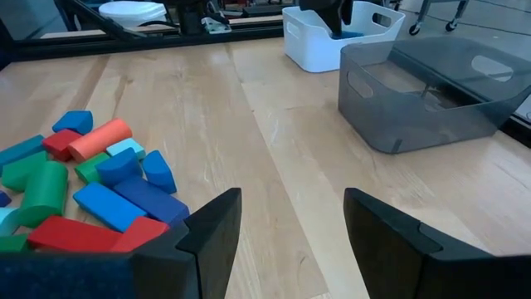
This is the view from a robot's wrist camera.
fingertip-to-light blue block located at (128,144) lateral offset = 16.7 cm to the left.
left or right from the jaws to the green block located at (85,169) = Left.
